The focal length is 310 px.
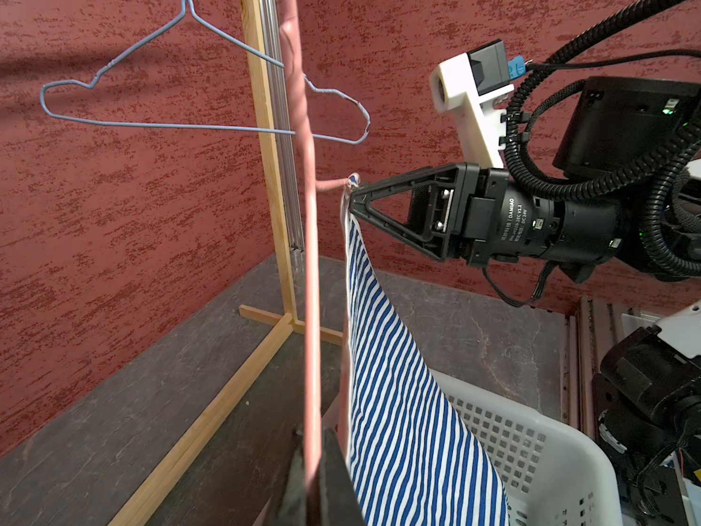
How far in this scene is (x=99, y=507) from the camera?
369mm

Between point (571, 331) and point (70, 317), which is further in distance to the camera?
point (571, 331)

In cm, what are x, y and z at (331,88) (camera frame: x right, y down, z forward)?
(-5.1, -39.0, 76.1)

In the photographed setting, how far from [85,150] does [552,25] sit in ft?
2.54

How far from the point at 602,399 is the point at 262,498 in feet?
1.56

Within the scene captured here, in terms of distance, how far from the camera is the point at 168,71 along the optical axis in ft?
1.83

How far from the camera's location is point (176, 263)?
2.127ft

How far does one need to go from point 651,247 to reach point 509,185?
0.10 meters

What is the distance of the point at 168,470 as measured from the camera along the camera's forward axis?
38.0 cm

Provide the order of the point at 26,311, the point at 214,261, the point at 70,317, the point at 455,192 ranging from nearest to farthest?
1. the point at 455,192
2. the point at 26,311
3. the point at 70,317
4. the point at 214,261

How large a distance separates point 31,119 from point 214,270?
423 millimetres

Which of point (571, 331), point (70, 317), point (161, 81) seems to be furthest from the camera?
point (571, 331)

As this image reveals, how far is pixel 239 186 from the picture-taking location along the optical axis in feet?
2.52

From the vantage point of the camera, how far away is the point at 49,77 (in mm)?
405

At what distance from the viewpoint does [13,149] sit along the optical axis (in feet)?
1.26

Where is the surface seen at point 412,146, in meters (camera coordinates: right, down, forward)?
(0.134, -0.244, 0.735)

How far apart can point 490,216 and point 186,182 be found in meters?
0.61

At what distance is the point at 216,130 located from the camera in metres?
0.68

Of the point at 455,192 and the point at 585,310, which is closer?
the point at 455,192

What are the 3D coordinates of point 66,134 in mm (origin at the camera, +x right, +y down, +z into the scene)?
(-435, -185, 434)

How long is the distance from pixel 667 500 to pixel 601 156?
0.39 meters

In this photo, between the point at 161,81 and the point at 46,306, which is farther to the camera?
the point at 161,81

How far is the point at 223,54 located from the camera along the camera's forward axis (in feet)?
2.17
